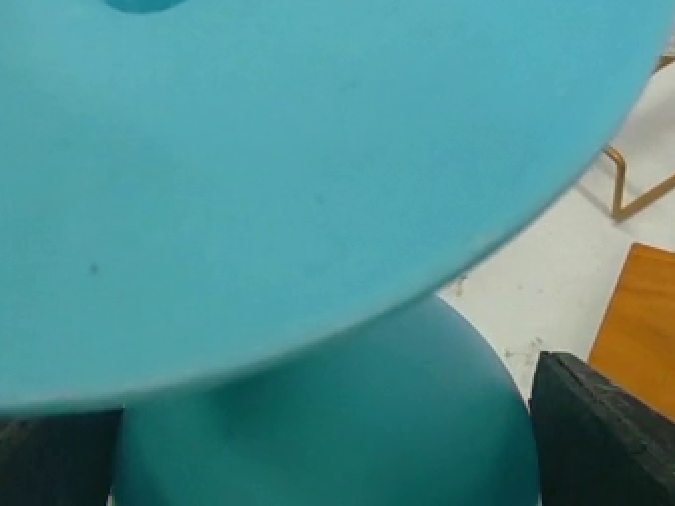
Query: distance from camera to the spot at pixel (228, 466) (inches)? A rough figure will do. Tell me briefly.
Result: In camera coordinates, the spot at pixel (228, 466) has a depth of 4 inches.
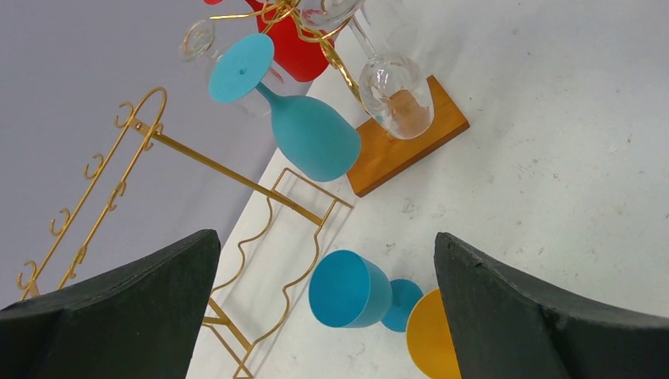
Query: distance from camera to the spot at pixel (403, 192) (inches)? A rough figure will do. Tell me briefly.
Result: In camera coordinates, the spot at pixel (403, 192) has a depth of 23 inches.
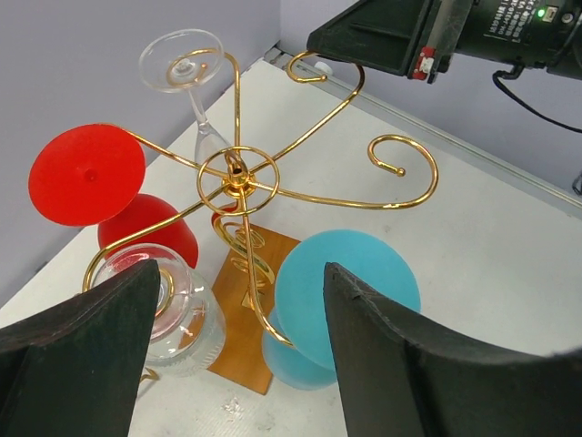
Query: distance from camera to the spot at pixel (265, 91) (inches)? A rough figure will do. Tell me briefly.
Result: In camera coordinates, the spot at pixel (265, 91) has a depth of 29 inches.
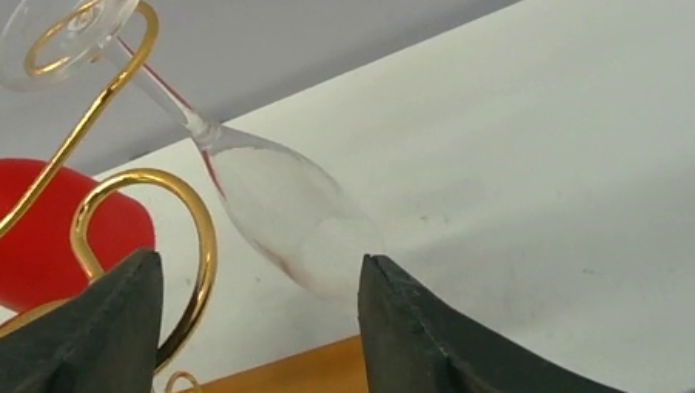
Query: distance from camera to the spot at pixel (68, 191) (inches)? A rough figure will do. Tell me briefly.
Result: In camera coordinates, the spot at pixel (68, 191) has a depth of 13 inches.
